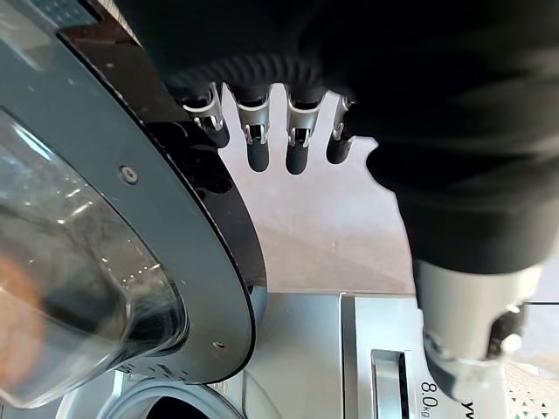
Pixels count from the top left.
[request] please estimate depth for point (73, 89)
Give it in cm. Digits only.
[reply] 8.7
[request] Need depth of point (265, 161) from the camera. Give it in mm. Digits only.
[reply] 169
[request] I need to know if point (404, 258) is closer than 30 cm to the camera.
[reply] No.
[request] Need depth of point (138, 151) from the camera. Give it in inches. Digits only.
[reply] 3.5
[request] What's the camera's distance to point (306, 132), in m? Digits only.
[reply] 0.135
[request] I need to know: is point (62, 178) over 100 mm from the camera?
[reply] Yes.
